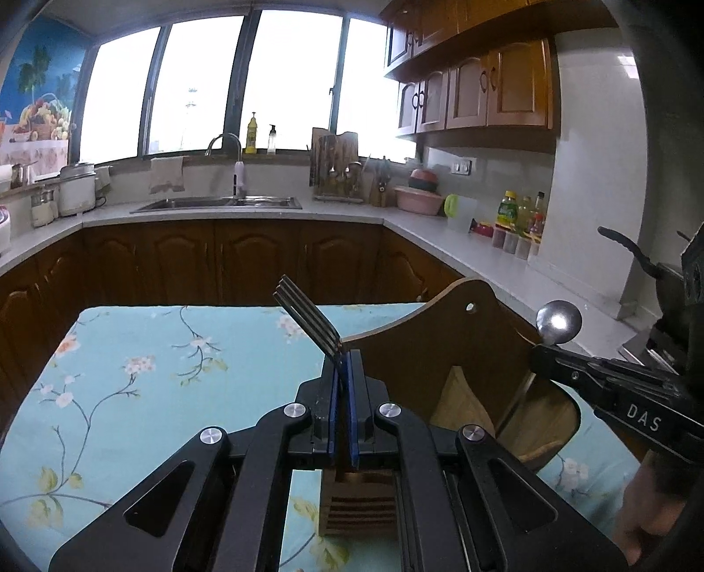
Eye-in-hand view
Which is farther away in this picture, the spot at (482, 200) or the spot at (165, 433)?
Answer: spot at (482, 200)
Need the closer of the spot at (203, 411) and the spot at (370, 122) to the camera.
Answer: spot at (203, 411)
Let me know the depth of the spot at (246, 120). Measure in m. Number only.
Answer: 1.42
